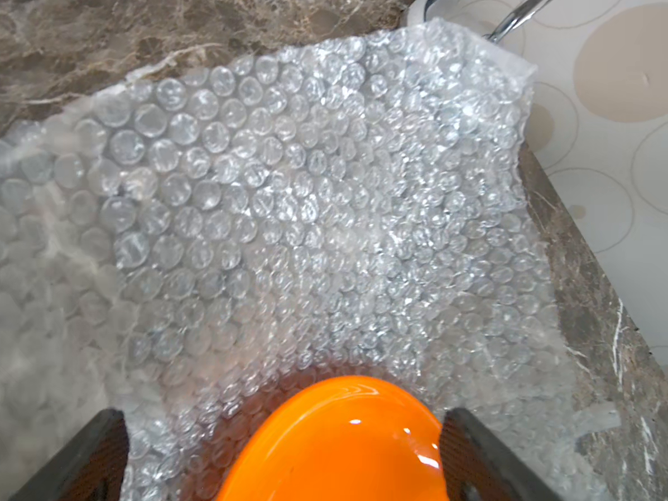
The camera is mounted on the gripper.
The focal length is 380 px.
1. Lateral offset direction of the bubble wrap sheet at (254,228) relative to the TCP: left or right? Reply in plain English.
Horizontally, the bubble wrap sheet at (254,228) is offset from the gripper to the left.
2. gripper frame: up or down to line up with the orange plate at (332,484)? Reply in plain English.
In the tool frame, the vertical direction toward the orange plate at (332,484) is down.
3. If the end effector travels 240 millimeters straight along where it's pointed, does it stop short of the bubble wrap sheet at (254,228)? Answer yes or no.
no
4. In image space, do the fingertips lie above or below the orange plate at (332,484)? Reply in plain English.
In the photo, the fingertips are above the orange plate at (332,484).
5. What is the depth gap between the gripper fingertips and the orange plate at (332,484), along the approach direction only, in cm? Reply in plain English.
The axial distance from the jaws to the orange plate at (332,484) is 3.5 centimeters.
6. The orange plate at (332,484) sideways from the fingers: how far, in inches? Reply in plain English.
The left/right gap between the gripper fingers and the orange plate at (332,484) measures 0.9 inches to the right.
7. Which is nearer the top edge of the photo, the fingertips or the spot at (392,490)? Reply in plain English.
The fingertips are nearer the top of the photo than the spot at (392,490).
